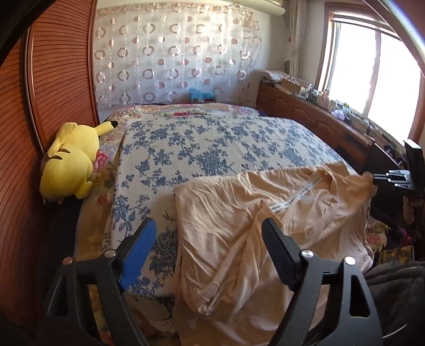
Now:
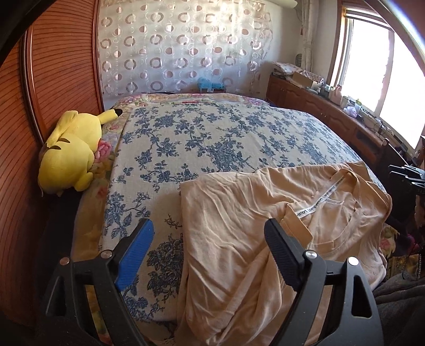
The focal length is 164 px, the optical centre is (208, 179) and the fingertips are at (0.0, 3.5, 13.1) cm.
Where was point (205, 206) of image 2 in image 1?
[194, 202]
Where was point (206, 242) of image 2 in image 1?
[195, 228]
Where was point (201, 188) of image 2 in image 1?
[191, 189]
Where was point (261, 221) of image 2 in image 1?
[240, 213]
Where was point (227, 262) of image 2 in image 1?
[212, 244]
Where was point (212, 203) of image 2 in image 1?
[199, 200]
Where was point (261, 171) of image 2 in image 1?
[241, 174]
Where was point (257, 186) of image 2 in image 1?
[237, 186]
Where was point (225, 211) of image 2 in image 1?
[210, 206]
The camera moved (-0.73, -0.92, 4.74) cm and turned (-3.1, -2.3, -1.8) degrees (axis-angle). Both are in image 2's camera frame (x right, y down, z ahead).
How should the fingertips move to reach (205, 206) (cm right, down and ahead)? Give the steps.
Match in image 1: (194, 202)
Lens distortion: small
Without the rotation = (194, 202) rotated by (3.1, 2.3, 1.8) degrees = (200, 193)
Parallax in y = 193 - 206 = -13 px
Pixels from centre = 193 - 179 = 14 px
Depth = (focal length * move down - pixels from centre * move ahead) / parallax = (164 * (-0.92) - 14 * 4.74) / (-13) = (-150.88 - 66.36) / (-13) = -217.24 / (-13) = 16.7 cm
Right of the camera = (x - centre x) * depth / focal length = (205 - 208) * 16.7 / 164 = -0.3 cm
Down from the camera = (y - centre y) * depth / focal length = (206 - 179) * 16.7 / 164 = 2.7 cm
From the fingertips = (right, down, depth) - fingertips = (-0.3, 2.7, 16.7) - (0.0, 3.5, 13.1) = (-0.3, -0.8, 3.6) cm
Between the fingers? no
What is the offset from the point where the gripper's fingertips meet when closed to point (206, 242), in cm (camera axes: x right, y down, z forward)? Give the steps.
Match in image 1: (195, 228)
Lens distortion: small
Without the rotation = (195, 228) rotated by (3.1, 2.3, 1.8) degrees = (200, 218)
Parallax in y = 218 - 242 = -24 px
Pixels from centre = 218 - 179 = 39 px
Depth = (focal length * move down - pixels from centre * move ahead) / parallax = (164 * (-0.92) - 39 * 4.74) / (-24) = (-150.88 - 184.86) / (-24) = -335.74 / (-24) = 14.0 cm
Right of the camera ≈ -0.2 cm
Down from the camera ≈ 5.6 cm
From the fingertips = (right, down, depth) - fingertips = (-0.2, 5.6, 14.0) - (0.0, 3.5, 13.1) = (-0.2, 2.1, 0.9) cm
Between the fingers? no
